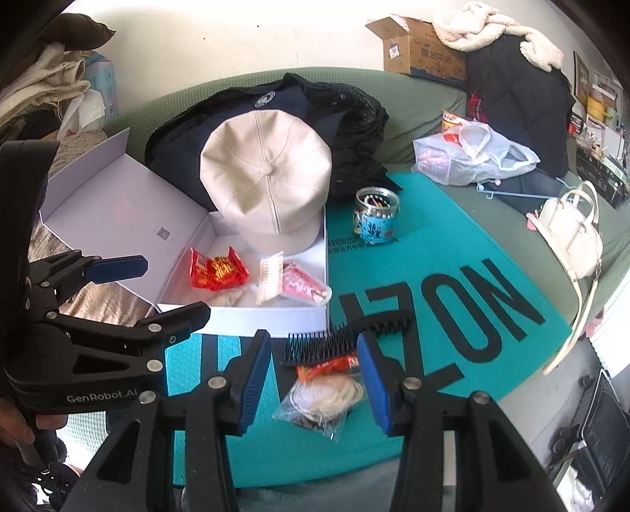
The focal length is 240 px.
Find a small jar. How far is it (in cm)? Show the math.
Location: (375, 217)
Edges: (353, 213), (395, 218)
Size in pixels = sqrt((395 - 353)^2 + (218 - 213)^2) = 42 px
Physical size ≈ 7.3 cm
Depth = focal length * physical size / size in pixels = 240 * 7.3 / 42 = 41.7 cm
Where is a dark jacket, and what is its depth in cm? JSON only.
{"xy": [315, 106], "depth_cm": 41.6}
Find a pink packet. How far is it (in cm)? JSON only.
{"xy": [303, 284], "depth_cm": 30.1}
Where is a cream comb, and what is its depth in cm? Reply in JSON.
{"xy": [270, 275], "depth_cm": 35.7}
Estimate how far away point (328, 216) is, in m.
0.490
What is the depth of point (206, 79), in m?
0.548
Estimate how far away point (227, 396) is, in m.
0.072
